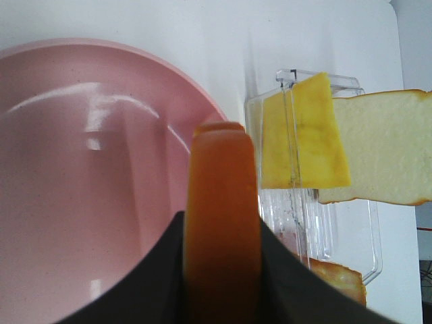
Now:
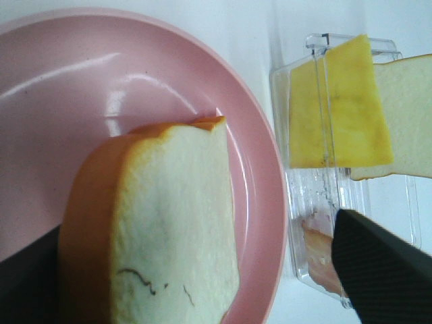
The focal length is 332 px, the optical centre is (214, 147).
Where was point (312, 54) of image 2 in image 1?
[281, 86]
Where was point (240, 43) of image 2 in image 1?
[218, 73]
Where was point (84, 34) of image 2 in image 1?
[75, 59]
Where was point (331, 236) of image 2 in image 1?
[296, 253]
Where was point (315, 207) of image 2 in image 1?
[283, 226]
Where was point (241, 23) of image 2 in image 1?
[220, 55]
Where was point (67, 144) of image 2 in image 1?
[53, 156]
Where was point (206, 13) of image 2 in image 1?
[187, 45]
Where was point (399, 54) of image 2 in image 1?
[362, 90]
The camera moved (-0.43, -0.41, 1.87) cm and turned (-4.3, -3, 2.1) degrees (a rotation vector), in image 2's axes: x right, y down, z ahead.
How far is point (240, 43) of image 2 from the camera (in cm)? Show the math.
Match in image 1: (218, 73)
Lens distortion: small
Corrected for the turn = (218, 73) rotated by (4.3, 3, -2.1) degrees = (232, 46)
Parallax in x = 232 - 240 = -8 px, too small to triangulate
Depth ~ 24.5 cm
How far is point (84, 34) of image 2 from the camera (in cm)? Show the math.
Match in image 1: (75, 59)
Lens distortion: small
Corrected for the turn = (75, 59) rotated by (4.3, 3, -2.1) degrees = (89, 39)
Parallax in x = 89 - 84 = 5 px, too small to triangulate
Depth ~ 15.1 cm
